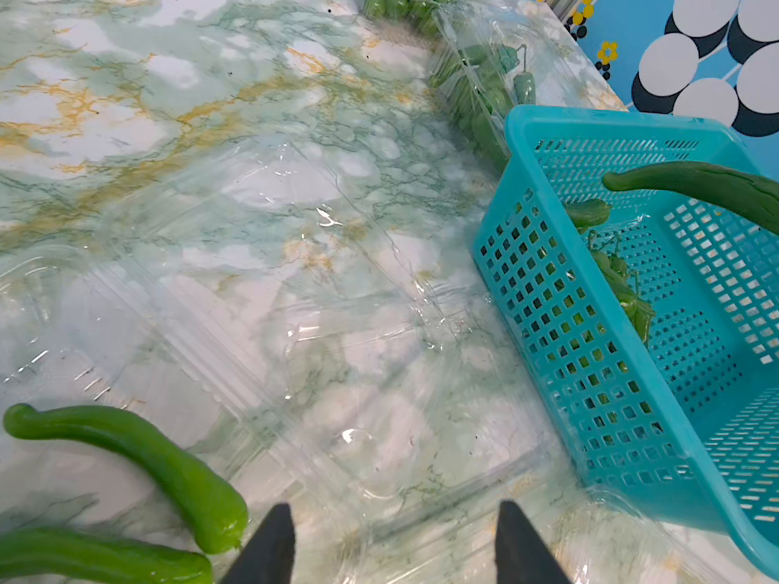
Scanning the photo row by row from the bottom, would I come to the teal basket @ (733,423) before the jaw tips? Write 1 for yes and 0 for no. 0
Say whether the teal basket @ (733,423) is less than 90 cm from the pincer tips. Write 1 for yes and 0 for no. 1
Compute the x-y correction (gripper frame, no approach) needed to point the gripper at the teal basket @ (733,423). right: 28.5 cm, then down: 19.3 cm
